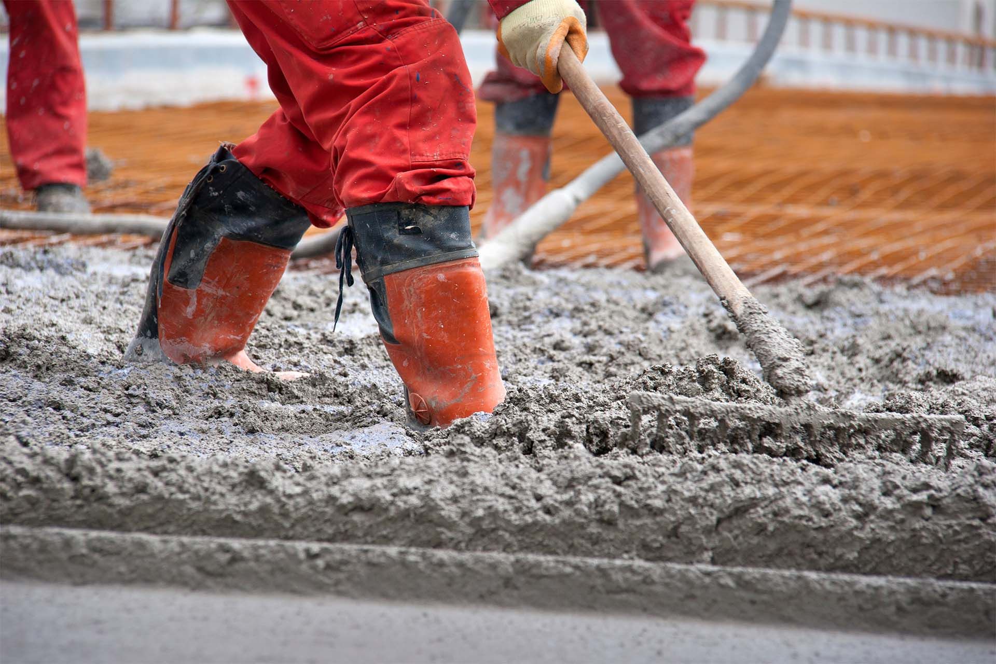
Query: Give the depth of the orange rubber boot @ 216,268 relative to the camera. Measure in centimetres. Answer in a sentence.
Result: The distance between the lens and the orange rubber boot @ 216,268 is 202cm.
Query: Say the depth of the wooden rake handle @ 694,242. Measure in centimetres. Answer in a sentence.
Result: Looking through the camera, the wooden rake handle @ 694,242 is about 184cm away.
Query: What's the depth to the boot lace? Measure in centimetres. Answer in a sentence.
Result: The distance from the camera to the boot lace is 186cm.
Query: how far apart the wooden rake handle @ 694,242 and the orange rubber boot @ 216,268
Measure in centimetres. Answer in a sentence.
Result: The wooden rake handle @ 694,242 and the orange rubber boot @ 216,268 sit about 69cm from each other.
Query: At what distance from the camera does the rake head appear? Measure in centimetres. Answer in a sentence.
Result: From the viewpoint of this photo, the rake head is 171cm away.
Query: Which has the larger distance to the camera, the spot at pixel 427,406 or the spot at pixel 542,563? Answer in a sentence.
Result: Looking at the spot at pixel 427,406 and the spot at pixel 542,563, the one further back is the spot at pixel 427,406.
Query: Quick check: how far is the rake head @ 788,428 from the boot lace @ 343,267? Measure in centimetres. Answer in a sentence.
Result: As the crow flies, the rake head @ 788,428 to the boot lace @ 343,267 is 62cm.
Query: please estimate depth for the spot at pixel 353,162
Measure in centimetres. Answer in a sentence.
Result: The distance from the camera to the spot at pixel 353,162 is 172cm.
